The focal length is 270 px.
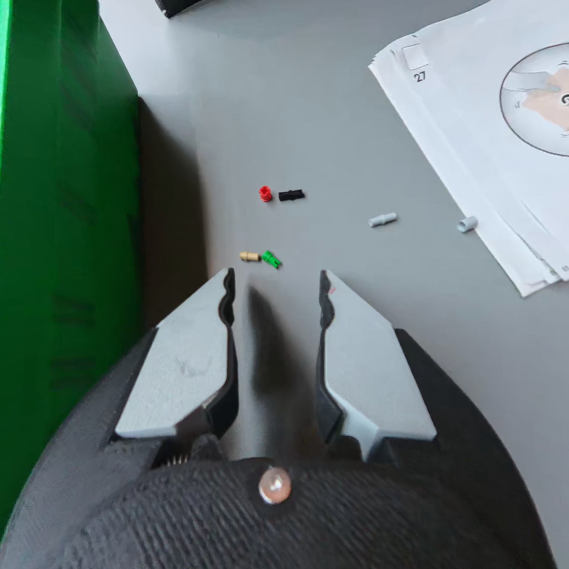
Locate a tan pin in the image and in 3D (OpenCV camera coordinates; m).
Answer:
(248,256), at (-0.024, -0.017, 0.173)

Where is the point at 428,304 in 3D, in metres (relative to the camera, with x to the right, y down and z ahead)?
(0.086, 0.013, 0.166)

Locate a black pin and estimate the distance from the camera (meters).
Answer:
(291, 195), 0.182 meters

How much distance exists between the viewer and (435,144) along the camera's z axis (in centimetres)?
19.0

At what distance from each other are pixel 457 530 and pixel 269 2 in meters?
0.323

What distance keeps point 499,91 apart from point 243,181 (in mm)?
186

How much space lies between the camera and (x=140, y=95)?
0.210 metres

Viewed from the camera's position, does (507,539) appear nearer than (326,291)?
Yes

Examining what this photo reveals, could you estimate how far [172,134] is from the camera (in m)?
0.201

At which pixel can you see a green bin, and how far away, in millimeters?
(61, 184), 107 millimeters

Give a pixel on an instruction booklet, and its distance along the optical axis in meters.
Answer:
(500, 156), 0.186 meters

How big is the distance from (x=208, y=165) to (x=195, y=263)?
7.3 cm

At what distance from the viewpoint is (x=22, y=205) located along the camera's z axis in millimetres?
86

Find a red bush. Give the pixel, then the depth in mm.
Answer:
[265,193], 185 mm

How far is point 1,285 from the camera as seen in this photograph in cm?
7.4

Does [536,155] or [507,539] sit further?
[536,155]

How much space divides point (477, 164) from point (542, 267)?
0.077 meters

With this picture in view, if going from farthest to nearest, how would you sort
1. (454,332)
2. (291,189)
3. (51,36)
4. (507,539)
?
(291,189)
(454,332)
(51,36)
(507,539)

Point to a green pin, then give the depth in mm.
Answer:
[272,259], 172 mm

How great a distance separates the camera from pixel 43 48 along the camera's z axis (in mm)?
107

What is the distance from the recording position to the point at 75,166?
4.66 inches

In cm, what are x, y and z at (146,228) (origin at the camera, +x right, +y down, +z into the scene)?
(-9.5, -3.8, 18.4)

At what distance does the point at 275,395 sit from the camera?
0.512 feet
